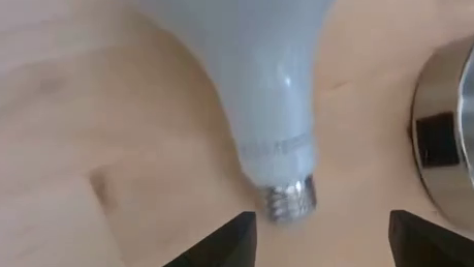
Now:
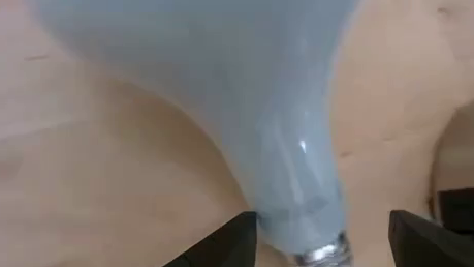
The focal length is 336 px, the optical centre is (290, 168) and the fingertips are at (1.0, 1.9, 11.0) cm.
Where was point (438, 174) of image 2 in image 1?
[416, 106]
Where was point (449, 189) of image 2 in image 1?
[425, 121]
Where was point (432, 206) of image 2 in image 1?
[411, 134]
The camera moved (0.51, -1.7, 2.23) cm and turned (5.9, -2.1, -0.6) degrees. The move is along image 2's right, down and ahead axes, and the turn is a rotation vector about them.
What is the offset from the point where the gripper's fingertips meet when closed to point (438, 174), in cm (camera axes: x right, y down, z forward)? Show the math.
Same point in image 1: (416, 106)
Lens distortion: small
With the camera's turn undone = (416, 106) rotated by (-5.9, 2.1, 0.6) degrees = (429, 142)
Disparity in y = 142 - 174 = -32 px
Pixels from centre = 142 - 168 = -26 px
Depth = (focal length * move down - pixels from centre * move ahead) / disparity = (336 * (-1.7) - (-26) * 2.23) / (-32) = (-571.2 - (-57.98)) / (-32) = -513.22 / (-32) = 16.0 cm
Right of the camera = (x - centre x) * depth / focal length = (438 - 290) * 16.0 / 336 = 7.0 cm
Down from the camera = (y - centre y) * depth / focal length = (174 - 168) * 16.0 / 336 = 0.3 cm
From the fingertips = (right, down, depth) - fingertips = (7.0, 0.3, 16.0) - (1.0, 1.9, 11.0) = (6.0, -1.6, 5.0) cm
Is that point where the fingertips would close? no
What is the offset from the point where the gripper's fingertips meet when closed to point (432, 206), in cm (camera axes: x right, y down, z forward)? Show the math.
Same point in image 1: (411, 134)
Lens distortion: small
With the camera's turn undone = (411, 134) rotated by (-5.9, 2.1, 0.6) degrees = (425, 170)
Disparity in y = 170 - 206 = -36 px
Pixels from centre = 170 - 168 = 2 px
Depth = (focal length * move down - pixels from centre * move ahead) / disparity = (336 * (-1.7) - 2 * 2.23) / (-36) = (-571.2 - 4.46) / (-36) = -575.66 / (-36) = 16.0 cm
Right of the camera = (x - centre x) * depth / focal length = (432 - 290) * 16.0 / 336 = 6.8 cm
Down from the camera = (y - centre y) * depth / focal length = (206 - 168) * 16.0 / 336 = 1.8 cm
From the fingertips = (right, down, depth) - fingertips = (6.8, 1.8, 16.0) - (1.0, 1.9, 11.0) = (5.8, -0.1, 5.0) cm
Is that point where the fingertips would close? no
